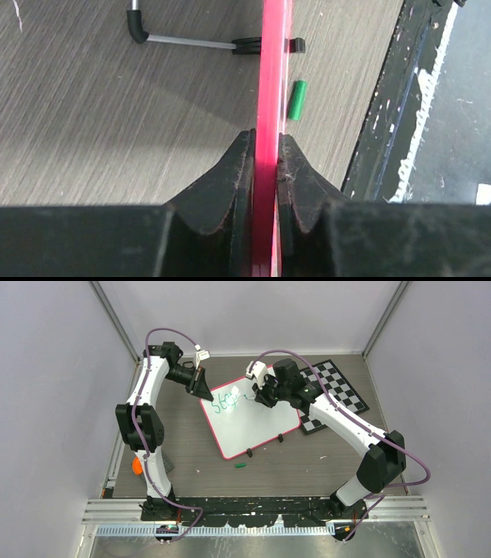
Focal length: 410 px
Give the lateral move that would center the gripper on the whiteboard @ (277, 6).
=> 0.5 cm right.
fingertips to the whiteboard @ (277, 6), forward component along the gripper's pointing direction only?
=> 1.3 cm.
